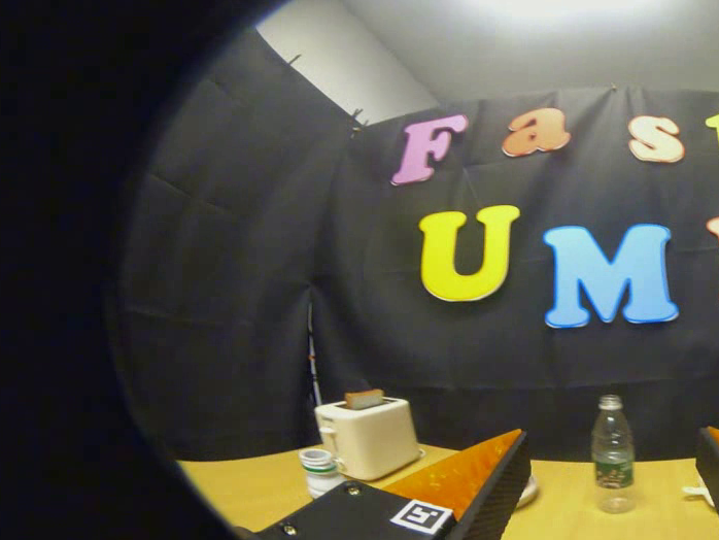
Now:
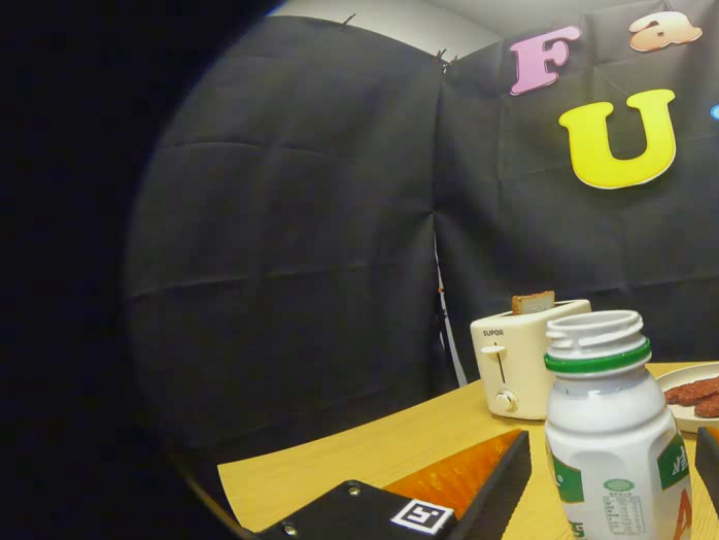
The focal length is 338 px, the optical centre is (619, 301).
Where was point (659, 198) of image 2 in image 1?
[489, 313]
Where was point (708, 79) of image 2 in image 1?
[556, 195]
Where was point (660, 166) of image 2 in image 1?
[491, 286]
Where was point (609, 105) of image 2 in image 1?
[462, 216]
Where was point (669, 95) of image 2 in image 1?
[514, 212]
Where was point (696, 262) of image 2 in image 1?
[506, 374]
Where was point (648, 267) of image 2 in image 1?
[467, 373]
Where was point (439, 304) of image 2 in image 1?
[309, 369]
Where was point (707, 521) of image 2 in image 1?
out of view
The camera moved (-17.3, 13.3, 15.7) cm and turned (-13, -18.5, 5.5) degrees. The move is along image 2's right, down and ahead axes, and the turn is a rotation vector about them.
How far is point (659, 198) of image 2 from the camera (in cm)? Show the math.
Same point in image 1: (489, 313)
Lens distortion: too large to triangulate
Estimated depth ≈ 75.4 cm
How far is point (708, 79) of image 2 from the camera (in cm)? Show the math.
Same point in image 1: (556, 195)
Lens distortion: too large to triangulate
Estimated depth ≈ 69.4 cm
